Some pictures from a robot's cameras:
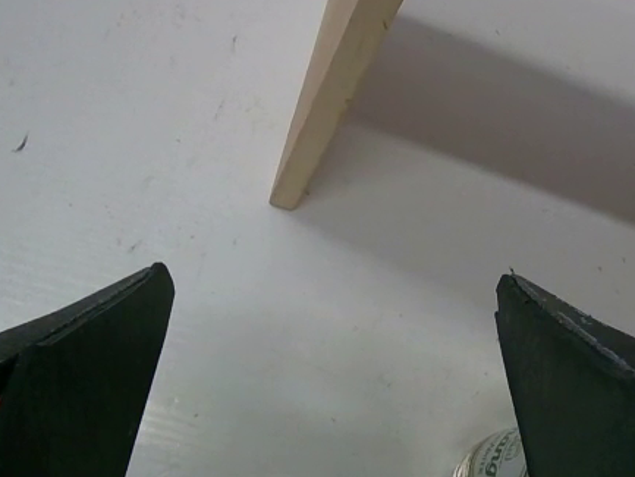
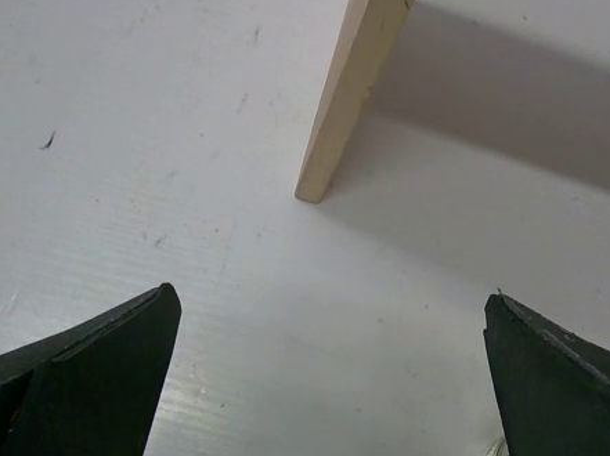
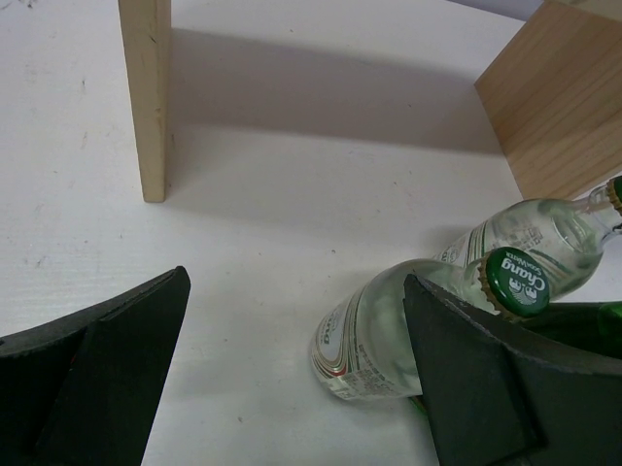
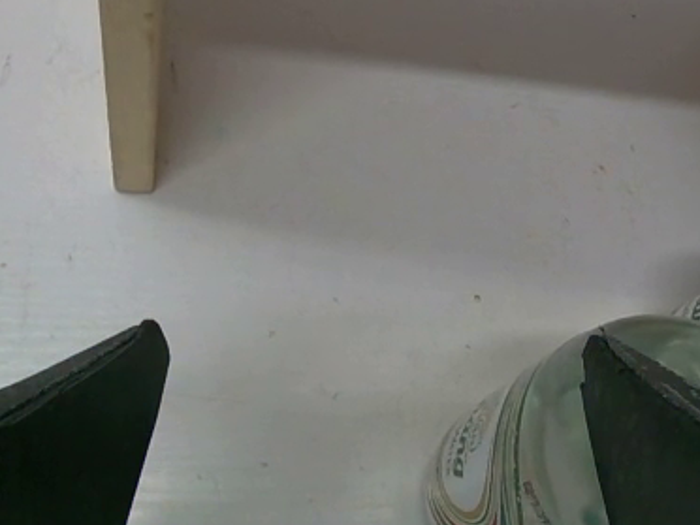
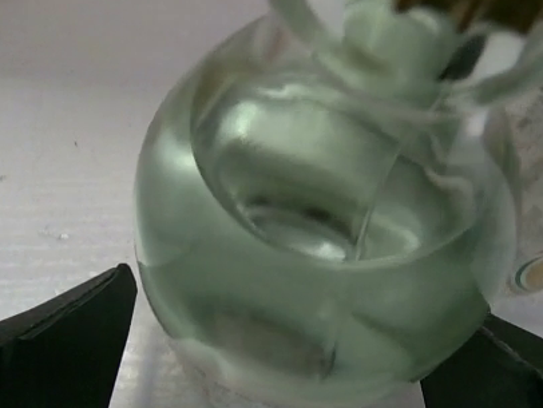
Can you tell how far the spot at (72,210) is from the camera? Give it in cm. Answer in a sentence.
The depth of the spot at (72,210) is 19.9 cm.
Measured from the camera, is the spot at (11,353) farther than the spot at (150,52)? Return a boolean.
false
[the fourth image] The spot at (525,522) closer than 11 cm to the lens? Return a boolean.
false
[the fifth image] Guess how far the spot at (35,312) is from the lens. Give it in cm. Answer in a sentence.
The camera sees the spot at (35,312) at a depth of 10.9 cm.
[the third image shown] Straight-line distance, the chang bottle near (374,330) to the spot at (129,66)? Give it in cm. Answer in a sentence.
Measured point to point, the chang bottle near (374,330) and the spot at (129,66) are 17.2 cm apart.
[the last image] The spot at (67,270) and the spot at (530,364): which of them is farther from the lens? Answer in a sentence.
Of the spot at (67,270) and the spot at (530,364), the more distant from the viewpoint is the spot at (67,270).
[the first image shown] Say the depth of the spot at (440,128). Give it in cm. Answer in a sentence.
The spot at (440,128) lies at roughly 38.8 cm from the camera.
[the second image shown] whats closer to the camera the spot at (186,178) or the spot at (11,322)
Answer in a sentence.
When the spot at (186,178) and the spot at (11,322) are compared by distance to the camera, the closer is the spot at (11,322).
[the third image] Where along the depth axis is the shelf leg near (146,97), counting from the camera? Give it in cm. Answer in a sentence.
Looking through the camera, the shelf leg near (146,97) is about 19.5 cm away.
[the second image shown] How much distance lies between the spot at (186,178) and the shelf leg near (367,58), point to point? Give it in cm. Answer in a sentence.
The spot at (186,178) and the shelf leg near (367,58) sit about 12.9 cm from each other.
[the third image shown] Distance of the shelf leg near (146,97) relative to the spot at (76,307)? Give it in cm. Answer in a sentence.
The Euclidean distance from the spot at (76,307) to the shelf leg near (146,97) measures 13.9 cm.
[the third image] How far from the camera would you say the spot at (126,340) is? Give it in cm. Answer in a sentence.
The z-distance from the camera to the spot at (126,340) is 10.1 cm.
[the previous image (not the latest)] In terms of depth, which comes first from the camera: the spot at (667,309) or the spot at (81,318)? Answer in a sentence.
Of the spot at (667,309) and the spot at (81,318), the one in front from the camera's view is the spot at (81,318).
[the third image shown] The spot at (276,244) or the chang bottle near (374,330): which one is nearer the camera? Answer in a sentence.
Comparing how far the spot at (276,244) and the chang bottle near (374,330) are from the camera, the nearer is the chang bottle near (374,330).
